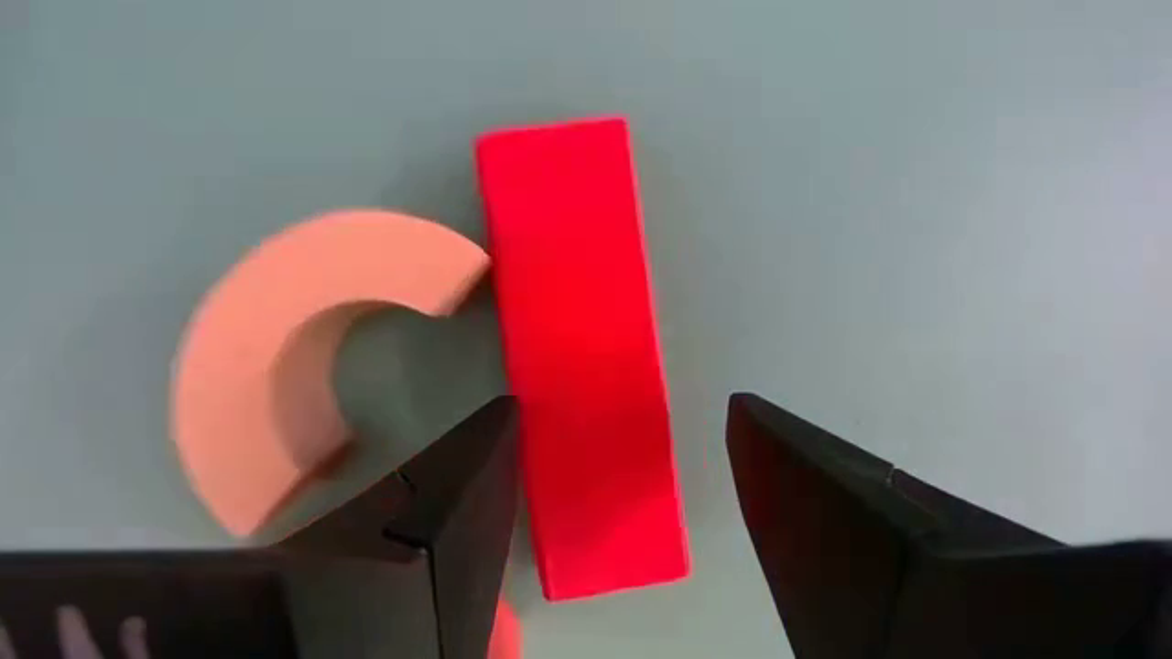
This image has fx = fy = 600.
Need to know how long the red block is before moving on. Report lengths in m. 0.083 meters
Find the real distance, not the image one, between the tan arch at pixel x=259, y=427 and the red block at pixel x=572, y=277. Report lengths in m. 0.056 meters
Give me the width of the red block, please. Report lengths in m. 0.026 meters
